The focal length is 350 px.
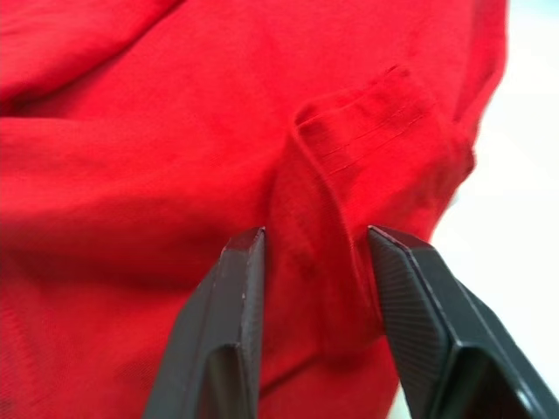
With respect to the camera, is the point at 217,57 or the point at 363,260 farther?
the point at 217,57

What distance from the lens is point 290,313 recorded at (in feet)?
0.30

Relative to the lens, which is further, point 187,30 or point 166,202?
point 187,30

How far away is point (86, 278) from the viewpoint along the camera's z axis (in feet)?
0.31

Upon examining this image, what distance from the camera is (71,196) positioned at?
0.09 m

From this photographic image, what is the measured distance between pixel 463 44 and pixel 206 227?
0.413ft

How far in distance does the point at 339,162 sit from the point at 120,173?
0.06 meters

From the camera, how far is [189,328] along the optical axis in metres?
0.06

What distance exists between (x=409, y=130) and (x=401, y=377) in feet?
0.23

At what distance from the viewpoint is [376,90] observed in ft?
0.36

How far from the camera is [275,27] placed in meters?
0.14

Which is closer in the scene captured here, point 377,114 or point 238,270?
point 238,270

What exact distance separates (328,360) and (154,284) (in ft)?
0.17

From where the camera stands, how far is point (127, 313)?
3.69 inches

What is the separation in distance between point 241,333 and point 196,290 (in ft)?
0.05

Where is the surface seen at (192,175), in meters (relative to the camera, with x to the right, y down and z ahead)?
(-0.025, -0.010, 0.099)

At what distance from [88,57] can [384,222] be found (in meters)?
0.11

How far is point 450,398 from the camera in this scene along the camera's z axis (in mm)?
61

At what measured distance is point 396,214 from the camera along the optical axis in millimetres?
101

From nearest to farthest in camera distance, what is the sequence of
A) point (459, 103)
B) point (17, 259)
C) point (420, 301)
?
point (420, 301), point (17, 259), point (459, 103)

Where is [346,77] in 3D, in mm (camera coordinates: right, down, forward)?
(25, -49, 127)

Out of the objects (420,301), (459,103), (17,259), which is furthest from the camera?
(459,103)

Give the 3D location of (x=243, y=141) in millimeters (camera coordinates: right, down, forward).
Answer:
(-12, -22, 111)
